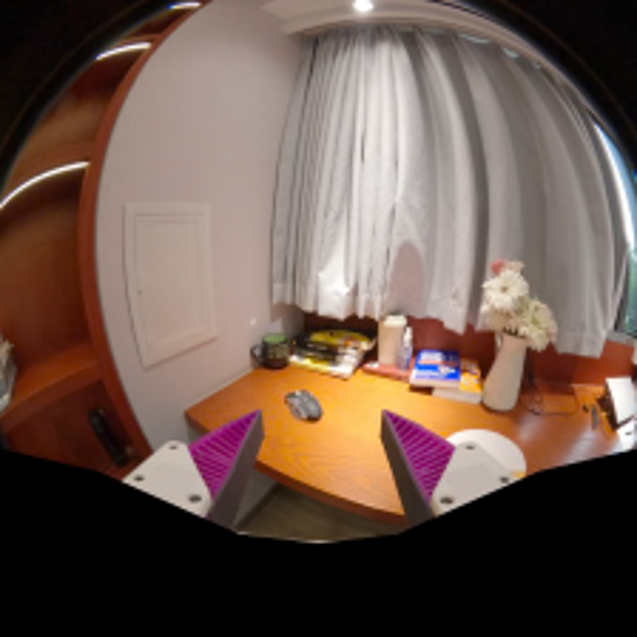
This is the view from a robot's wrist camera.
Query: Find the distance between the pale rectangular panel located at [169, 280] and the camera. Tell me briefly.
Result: The range from the camera to the pale rectangular panel located at [169, 280] is 481mm.
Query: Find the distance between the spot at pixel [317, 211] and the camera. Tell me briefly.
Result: The range from the camera to the spot at pixel [317, 211] is 687mm.
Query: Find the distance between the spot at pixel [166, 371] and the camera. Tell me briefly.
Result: The range from the camera to the spot at pixel [166, 371] is 504mm.
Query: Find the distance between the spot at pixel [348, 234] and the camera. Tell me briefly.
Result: The range from the camera to the spot at pixel [348, 234] is 670mm.
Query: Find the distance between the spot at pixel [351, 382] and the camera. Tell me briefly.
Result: The range from the camera to the spot at pixel [351, 382] is 729mm.
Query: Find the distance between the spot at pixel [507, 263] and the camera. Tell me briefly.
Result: The range from the camera to the spot at pixel [507, 263] is 481mm.
